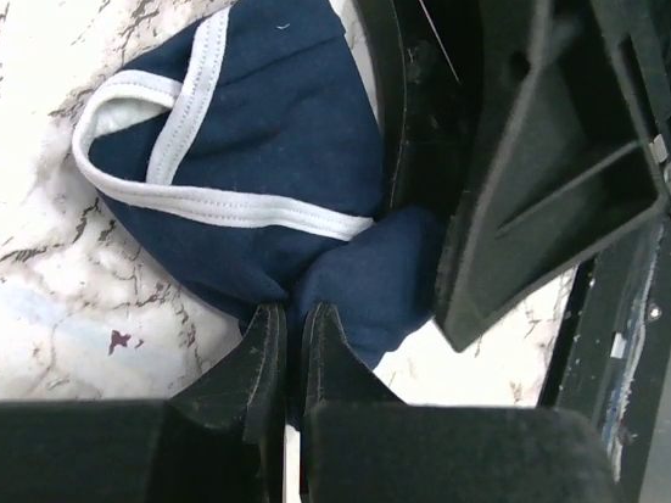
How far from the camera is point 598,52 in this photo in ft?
0.423

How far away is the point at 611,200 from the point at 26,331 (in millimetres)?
178

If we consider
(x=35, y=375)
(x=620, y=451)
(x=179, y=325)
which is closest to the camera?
(x=35, y=375)

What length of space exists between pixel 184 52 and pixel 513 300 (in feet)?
0.425

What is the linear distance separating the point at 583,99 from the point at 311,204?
0.089 metres

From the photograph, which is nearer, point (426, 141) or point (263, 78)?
point (263, 78)

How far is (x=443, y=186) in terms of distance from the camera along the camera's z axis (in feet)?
0.608

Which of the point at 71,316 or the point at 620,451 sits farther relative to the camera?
the point at 620,451

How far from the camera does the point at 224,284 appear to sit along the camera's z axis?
0.145 m

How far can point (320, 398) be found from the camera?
0.077 m

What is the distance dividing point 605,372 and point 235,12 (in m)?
0.294

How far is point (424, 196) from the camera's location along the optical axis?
185mm

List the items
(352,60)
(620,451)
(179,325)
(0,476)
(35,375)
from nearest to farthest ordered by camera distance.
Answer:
1. (0,476)
2. (35,375)
3. (179,325)
4. (352,60)
5. (620,451)

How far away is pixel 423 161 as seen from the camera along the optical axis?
7.25 inches

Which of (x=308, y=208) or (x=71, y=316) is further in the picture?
(x=308, y=208)

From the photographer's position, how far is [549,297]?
264 mm

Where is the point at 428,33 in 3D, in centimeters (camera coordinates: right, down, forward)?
(3.4, -8.0, 17.6)

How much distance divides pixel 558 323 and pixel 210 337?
204mm

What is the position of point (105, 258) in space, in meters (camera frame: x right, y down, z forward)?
(-0.064, 0.002, 0.131)

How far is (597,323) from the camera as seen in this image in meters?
0.295

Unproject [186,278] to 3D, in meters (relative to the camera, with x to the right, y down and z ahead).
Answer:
(-0.044, 0.008, 0.140)

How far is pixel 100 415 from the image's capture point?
3.2 cm

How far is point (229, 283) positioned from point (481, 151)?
84 mm
